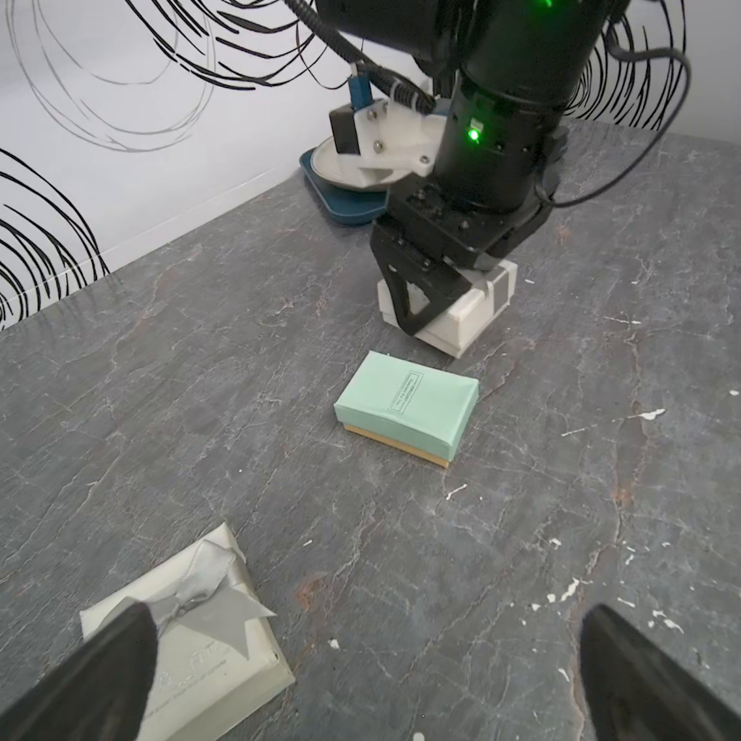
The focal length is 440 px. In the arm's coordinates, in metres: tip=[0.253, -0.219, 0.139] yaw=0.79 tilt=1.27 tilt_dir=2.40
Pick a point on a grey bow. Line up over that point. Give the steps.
Grey bow: pixel (226, 617)
Spot straight below the gripper: (414, 733)
Error right in the picture: about -0.078 m
Error up in the picture: about 0.034 m
Picture right, in the arm's axes = (cos(yaw), sin(yaw)) = (cos(0.79), sin(0.79)) = (0.704, 0.710)
Picture up, in the arm's axes = (-sin(yaw), cos(yaw)) = (-0.710, 0.704)
Move = error right * picture right + error up * picture up = -0.078 * (0.704, 0.710) + 0.034 * (-0.710, 0.704) = (-0.079, -0.031) m
Target = tip + move = (0.253, -0.219) + (-0.079, -0.031) = (0.174, -0.250) m
Length of the move = sqrt((-0.079)^2 + (-0.031)^2) = 0.085 m
Lined up to begin with (within 0.02 m)? 0.085 >= 0.02, so no
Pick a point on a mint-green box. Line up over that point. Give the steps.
Mint-green box: pixel (408, 408)
Spot straight below the gripper: (414, 733)
Error right in the picture: about 0.009 m
Error up in the picture: about 0.146 m
Picture right, in the arm's axes = (cos(yaw), sin(yaw)) = (cos(0.79), sin(0.79)) = (0.704, 0.710)
Picture up, in the arm's axes = (-sin(yaw), cos(yaw)) = (-0.710, 0.704)
Move = error right * picture right + error up * picture up = 0.009 * (0.704, 0.710) + 0.146 * (-0.710, 0.704) = (-0.097, 0.109) m
Target = tip + move = (0.253, -0.219) + (-0.097, 0.109) = (0.156, -0.110) m
Length of the move = sqrt((-0.097)^2 + 0.109^2) = 0.146 m
Lined up to begin with (within 0.02 m)? 0.146 >= 0.02, so no
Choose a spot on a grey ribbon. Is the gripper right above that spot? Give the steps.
Grey ribbon: pixel (500, 289)
Spot straight below the gripper: (414, 733)
Error right in the picture: about 0.082 m
Error up in the picture: about 0.234 m
Picture right, in the arm's axes = (cos(yaw), sin(yaw)) = (cos(0.79), sin(0.79)) = (0.704, 0.710)
Picture up, in the arm's axes = (-sin(yaw), cos(yaw)) = (-0.710, 0.704)
Move = error right * picture right + error up * picture up = 0.082 * (0.704, 0.710) + 0.234 * (-0.710, 0.704) = (-0.108, 0.223) m
Target = tip + move = (0.253, -0.219) + (-0.108, 0.223) = (0.145, 0.004) m
Length of the move = sqrt((-0.108)^2 + 0.223^2) = 0.248 m
Lined up (within 0.02 m)? 0.248 >= 0.02, so no
